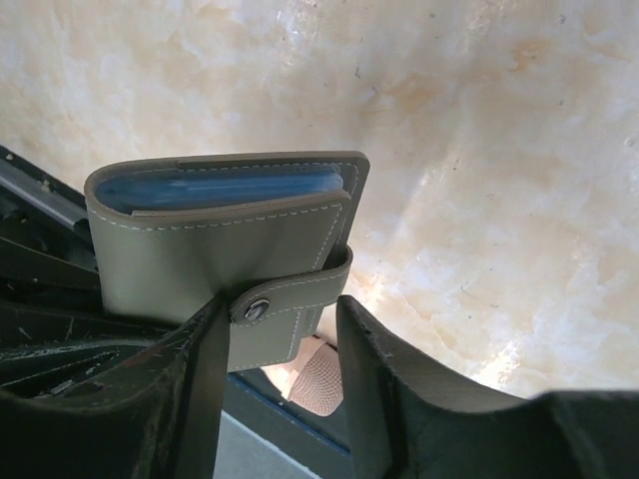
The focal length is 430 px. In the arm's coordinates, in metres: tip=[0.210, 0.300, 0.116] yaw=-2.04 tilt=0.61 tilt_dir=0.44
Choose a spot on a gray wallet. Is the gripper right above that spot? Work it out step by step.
Gray wallet: at (259, 251)
Spot straight below the gripper: (284, 301)
Offset right in the image ≈ -0.001 m
Offset up in the image ≈ 0.027 m
Image right, in the arm's axes = (cos(yaw), sin(yaw)) = (cos(-2.04), sin(-2.04)) = (-0.452, -0.892)
Image up, in the arm's axes = (-sin(yaw), cos(yaw)) = (0.892, -0.452)
Move = offset right · image right + offset up · image up = -0.001 · (-0.452, -0.892) + 0.027 · (0.892, -0.452) = (0.025, -0.011) m
New position = tip + move = (0.210, 0.300) + (0.025, -0.011) = (0.235, 0.289) m
Length of the move = √(0.025² + (-0.011)²) = 0.027 m
Lined up (within 0.02 m)? 0.027 ≥ 0.02, so no
